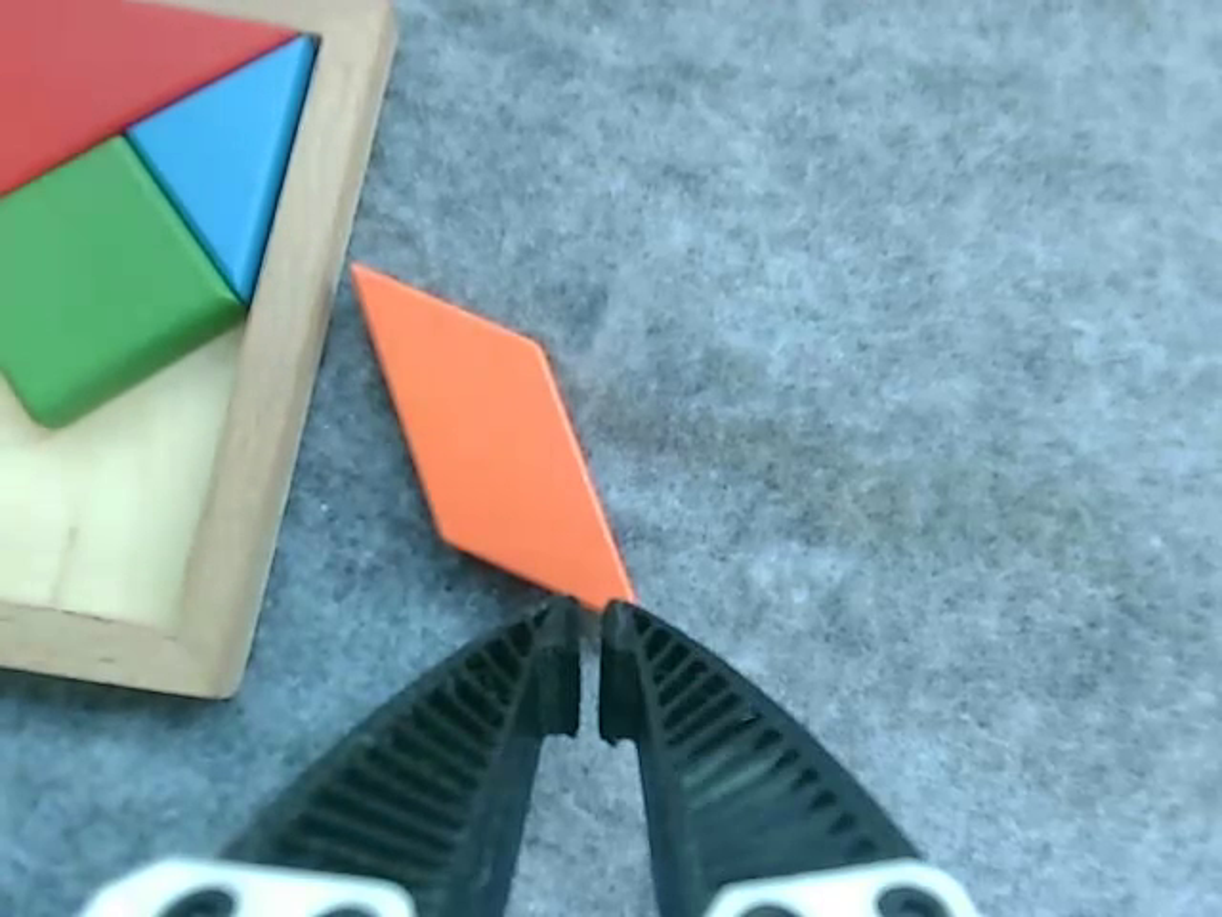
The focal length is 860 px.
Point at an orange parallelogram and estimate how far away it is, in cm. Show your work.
Location: (487, 440)
Edge pixels: (413, 462), (564, 406)
Size in pixels = sqrt((564 - 413)**2 + (462 - 406)**2) = 161 px
Physical size ~ 2.5 cm
Distance from the camera = focal length * physical size / size in pixels = 860 * 2.5 / 161 = 13.4 cm
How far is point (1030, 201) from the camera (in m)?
0.165
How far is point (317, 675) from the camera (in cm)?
13.6
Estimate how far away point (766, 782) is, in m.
0.089
